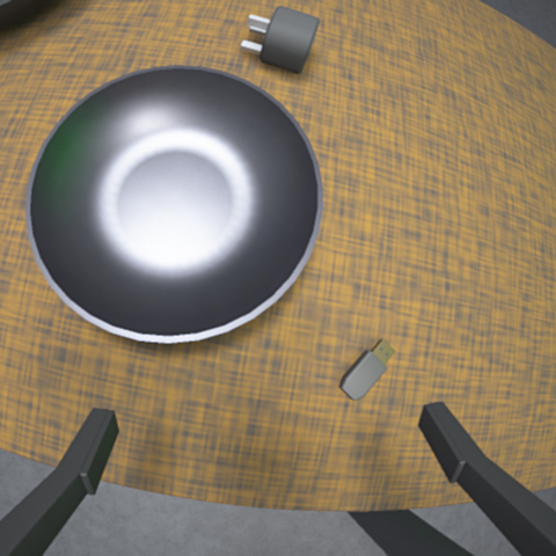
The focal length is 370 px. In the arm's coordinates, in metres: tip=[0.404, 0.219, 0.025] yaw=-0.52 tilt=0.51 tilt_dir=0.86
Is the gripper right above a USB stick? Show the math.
USB stick: at (366, 371)
Where the gripper would land: (242, 389)
Gap right in the image ≈ 0.074 m
Gap up in the image ≈ 0.008 m
Image right, in the arm's axes = (cos(yaw), sin(yaw)) = (cos(-0.52), sin(-0.52)) = (0.868, -0.497)
Image up, in the arm's axes = (-sin(yaw), cos(yaw)) = (0.497, 0.868)
Move = gap right · image right + gap up · image up = 0.074 · (0.868, -0.497) + 0.008 · (0.497, 0.868) = (0.068, -0.030) m
Target = tip + move = (0.404, 0.219) + (0.068, -0.030) = (0.472, 0.189) m
Length of the move = √(0.068² + (-0.030)²) = 0.074 m
Lined up (within 0.02 m)? 0.074 ≥ 0.02, so no
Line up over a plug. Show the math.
Plug: at (284, 38)
Where the gripper would land: (242, 389)
Gap right in the image ≈ 0.025 m
Gap up in the image ≈ 0.223 m
Image right, in the arm's axes = (cos(yaw), sin(yaw)) = (cos(-0.52), sin(-0.52)) = (0.868, -0.497)
Image up, in the arm's axes = (-sin(yaw), cos(yaw)) = (0.497, 0.868)
Move = gap right · image right + gap up · image up = 0.025 · (0.868, -0.497) + 0.223 · (0.497, 0.868) = (0.133, 0.181) m
Target = tip + move = (0.404, 0.219) + (0.133, 0.181) = (0.537, 0.400) m
Length of the move = √(0.133² + 0.181²) = 0.225 m
Lined up before the move (within 0.02 m)? 0.225 ≥ 0.02, so no
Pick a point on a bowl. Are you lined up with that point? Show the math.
Bowl: at (174, 203)
Where the gripper would land: (242, 389)
Gap right in the image ≈ -0.041 m
Gap up in the image ≈ 0.110 m
Image right, in the arm's axes = (cos(yaw), sin(yaw)) = (cos(-0.52), sin(-0.52)) = (0.868, -0.497)
Image up, in the arm's axes = (-sin(yaw), cos(yaw)) = (0.497, 0.868)
Move = gap right · image right + gap up · image up = -0.041 · (0.868, -0.497) + 0.110 · (0.497, 0.868) = (0.019, 0.116) m
Target = tip + move = (0.404, 0.219) + (0.019, 0.116) = (0.423, 0.335) m
Length of the move = √(0.019² + 0.116²) = 0.118 m
Lined up (within 0.02 m)? 0.118 ≥ 0.02, so no
